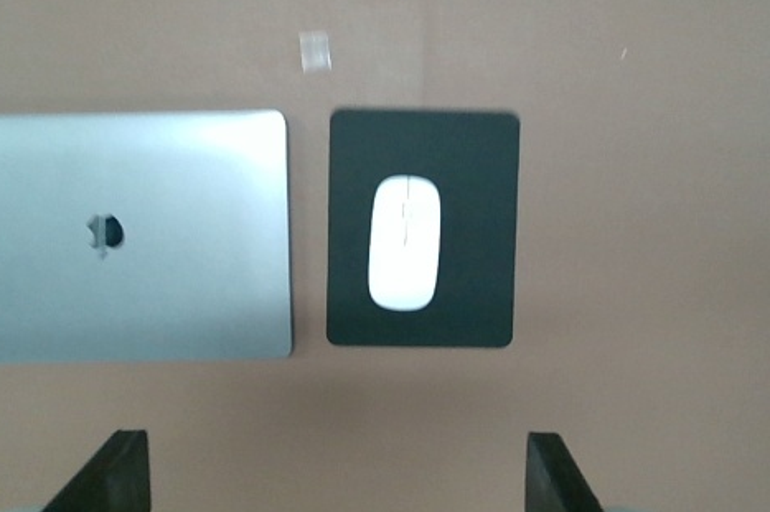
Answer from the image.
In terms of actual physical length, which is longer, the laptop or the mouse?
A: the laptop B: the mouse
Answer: A
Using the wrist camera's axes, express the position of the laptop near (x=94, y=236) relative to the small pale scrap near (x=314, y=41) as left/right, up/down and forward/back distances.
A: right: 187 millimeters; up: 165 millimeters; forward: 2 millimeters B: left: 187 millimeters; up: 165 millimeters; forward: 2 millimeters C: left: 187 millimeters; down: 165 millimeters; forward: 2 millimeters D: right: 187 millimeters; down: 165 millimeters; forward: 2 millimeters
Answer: C
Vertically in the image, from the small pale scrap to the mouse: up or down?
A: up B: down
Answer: B
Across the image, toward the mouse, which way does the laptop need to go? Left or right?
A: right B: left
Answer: A
